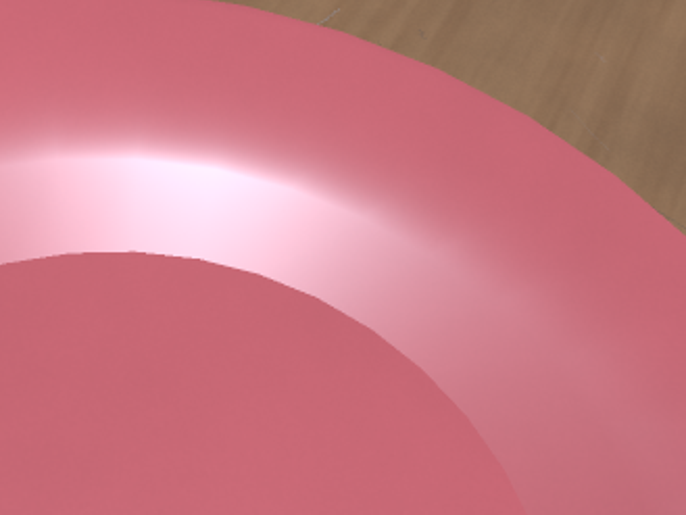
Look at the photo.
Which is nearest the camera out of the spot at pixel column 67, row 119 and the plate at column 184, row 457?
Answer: the plate at column 184, row 457
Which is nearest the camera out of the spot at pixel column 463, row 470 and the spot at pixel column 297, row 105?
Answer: the spot at pixel column 463, row 470
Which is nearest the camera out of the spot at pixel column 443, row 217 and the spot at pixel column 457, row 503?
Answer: the spot at pixel column 457, row 503
